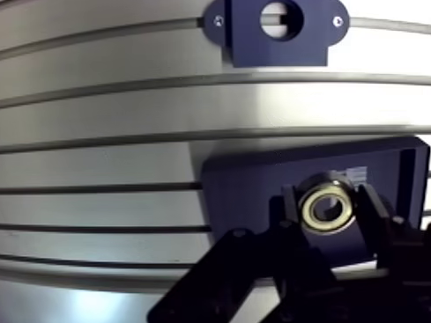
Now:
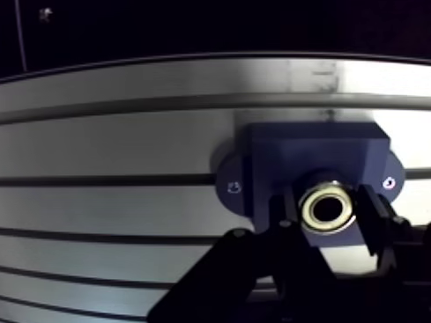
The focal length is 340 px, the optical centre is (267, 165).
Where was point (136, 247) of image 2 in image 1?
[136, 94]
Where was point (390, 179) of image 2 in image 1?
[338, 19]
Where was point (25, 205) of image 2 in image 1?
[47, 66]
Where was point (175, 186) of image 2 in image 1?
[175, 30]
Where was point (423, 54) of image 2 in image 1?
out of view
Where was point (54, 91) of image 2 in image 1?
out of view
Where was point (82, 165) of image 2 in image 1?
[105, 20]
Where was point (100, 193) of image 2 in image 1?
[114, 43]
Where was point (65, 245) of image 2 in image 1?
[75, 102]
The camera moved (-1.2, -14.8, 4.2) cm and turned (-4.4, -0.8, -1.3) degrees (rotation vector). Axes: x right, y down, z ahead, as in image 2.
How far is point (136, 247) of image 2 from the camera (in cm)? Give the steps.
Same point in image 1: (136, 94)
Lens distortion: too large to triangulate
Depth ~ 23.2 cm
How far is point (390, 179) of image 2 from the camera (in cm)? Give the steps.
Same point in image 1: (338, 19)
Lens distortion: too large to triangulate
Depth ~ 20.3 cm
